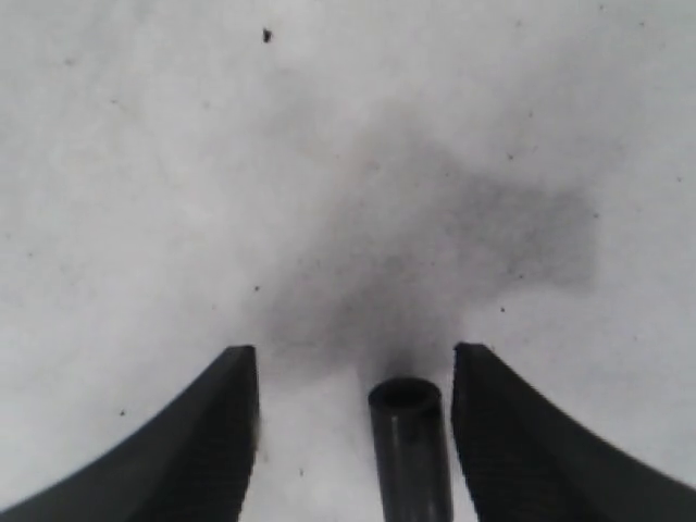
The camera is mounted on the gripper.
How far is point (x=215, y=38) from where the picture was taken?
roughly 0.119 meters

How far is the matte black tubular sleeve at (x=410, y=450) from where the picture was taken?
roughly 0.124 meters

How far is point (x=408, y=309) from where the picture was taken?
roughly 0.135 meters

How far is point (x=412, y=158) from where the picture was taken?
roughly 0.127 meters

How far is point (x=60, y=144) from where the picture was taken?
roughly 0.122 meters

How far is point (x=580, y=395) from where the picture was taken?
roughly 0.142 meters

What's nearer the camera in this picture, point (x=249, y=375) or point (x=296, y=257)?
point (x=249, y=375)

